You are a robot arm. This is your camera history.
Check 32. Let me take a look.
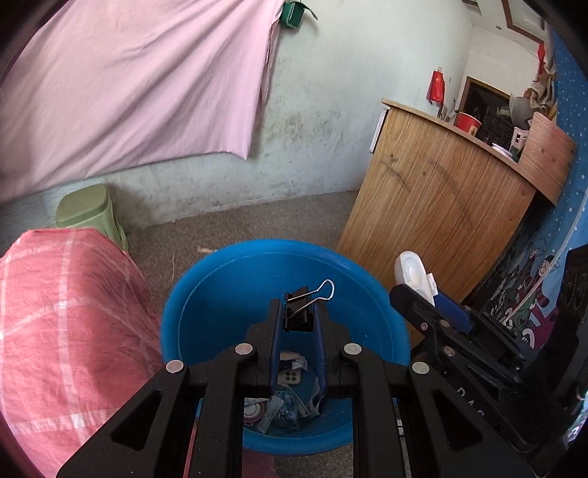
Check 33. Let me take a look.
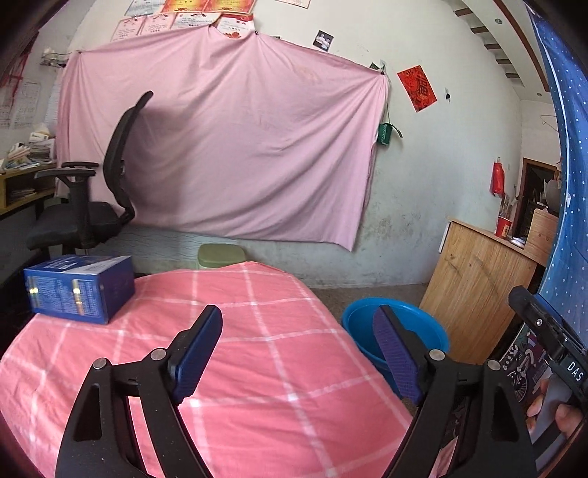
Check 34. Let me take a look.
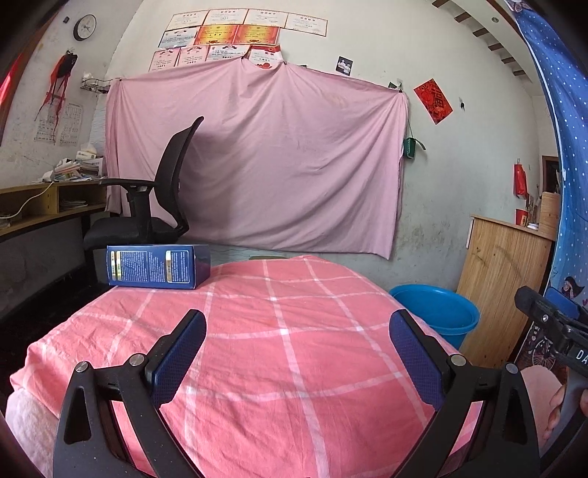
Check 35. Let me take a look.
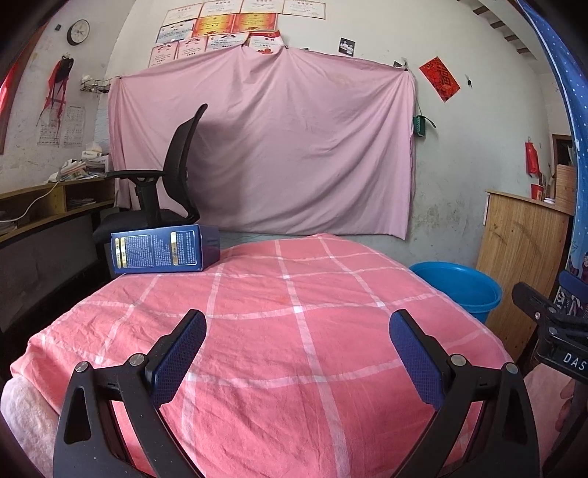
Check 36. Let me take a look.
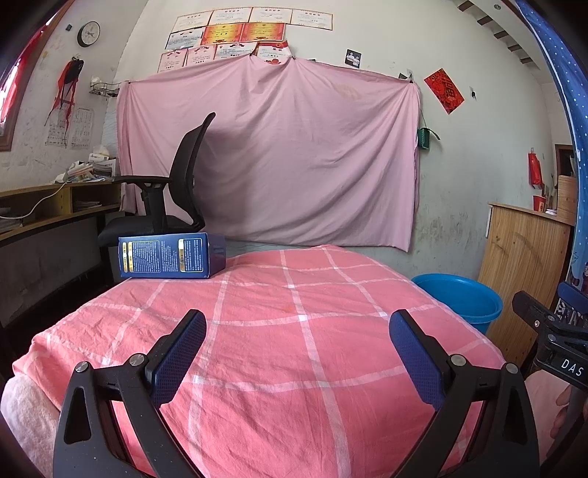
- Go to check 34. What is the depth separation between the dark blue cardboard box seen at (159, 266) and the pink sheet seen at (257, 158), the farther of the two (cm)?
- Roughly 81.0 centimetres farther from the camera.
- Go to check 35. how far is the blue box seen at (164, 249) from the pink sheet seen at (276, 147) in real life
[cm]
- The distance is about 96.2 centimetres.
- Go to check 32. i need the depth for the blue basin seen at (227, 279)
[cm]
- I'd estimate 28.3 centimetres.
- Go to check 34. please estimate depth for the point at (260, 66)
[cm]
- About 99.3 centimetres from the camera.
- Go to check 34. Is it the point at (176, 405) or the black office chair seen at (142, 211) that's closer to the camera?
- The point at (176, 405), it seems.
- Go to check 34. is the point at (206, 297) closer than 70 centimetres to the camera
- Yes.
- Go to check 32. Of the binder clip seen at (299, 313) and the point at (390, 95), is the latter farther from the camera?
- Yes.
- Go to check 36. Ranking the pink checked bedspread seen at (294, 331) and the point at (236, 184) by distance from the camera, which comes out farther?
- That's the point at (236, 184).
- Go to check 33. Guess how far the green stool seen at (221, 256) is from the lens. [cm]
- 100.2 centimetres from the camera.
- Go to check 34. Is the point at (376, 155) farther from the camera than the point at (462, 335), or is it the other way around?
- The point at (376, 155) is further away.
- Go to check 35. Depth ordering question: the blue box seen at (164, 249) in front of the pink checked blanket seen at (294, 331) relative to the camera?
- No.
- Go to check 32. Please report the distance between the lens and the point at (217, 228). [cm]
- Somewhere near 103.7 centimetres.
